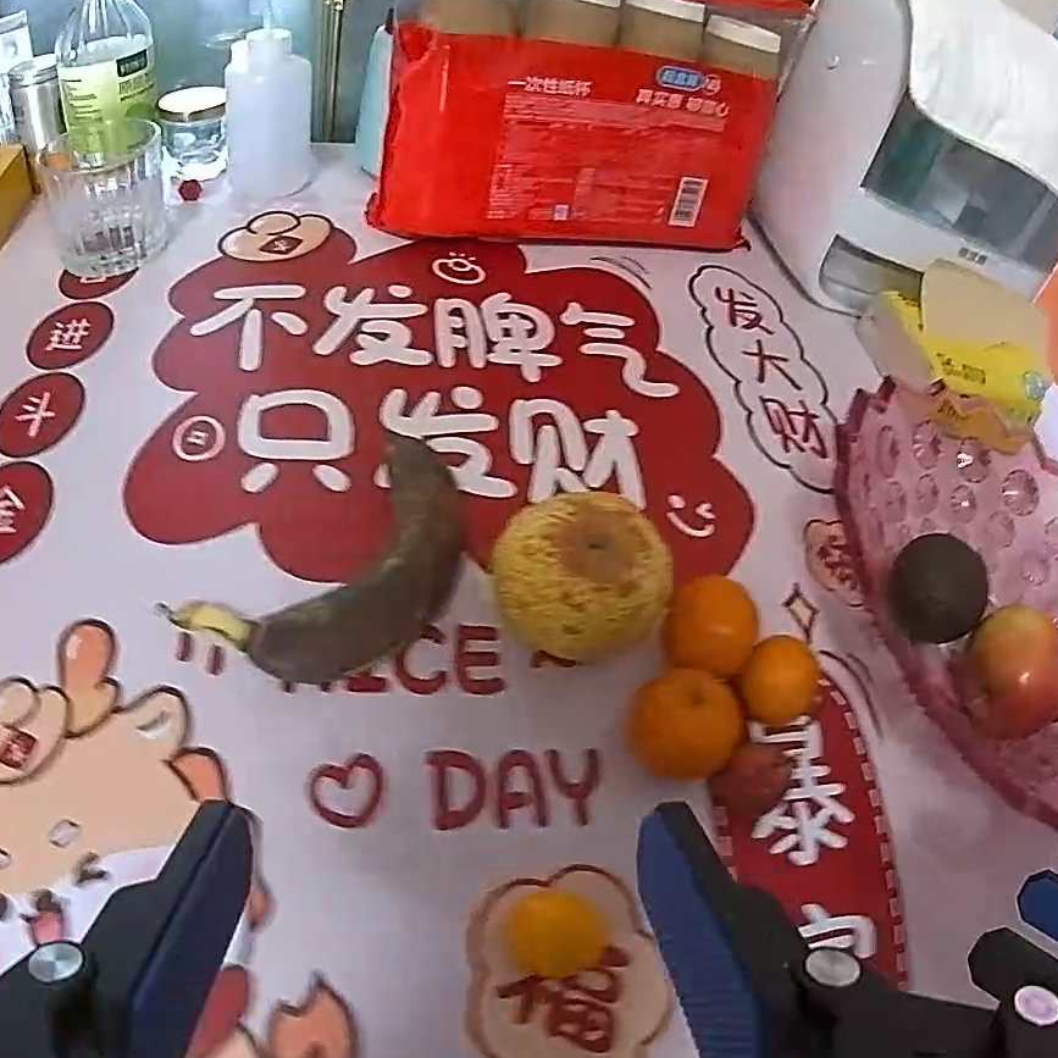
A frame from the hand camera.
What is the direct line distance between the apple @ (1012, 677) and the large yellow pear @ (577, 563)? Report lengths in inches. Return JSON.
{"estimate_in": 9.1}

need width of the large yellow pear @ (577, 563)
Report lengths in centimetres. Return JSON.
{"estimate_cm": 7.0}

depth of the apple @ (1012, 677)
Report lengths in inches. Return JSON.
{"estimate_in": 11.2}

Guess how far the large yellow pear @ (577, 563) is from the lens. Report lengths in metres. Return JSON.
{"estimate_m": 0.275}

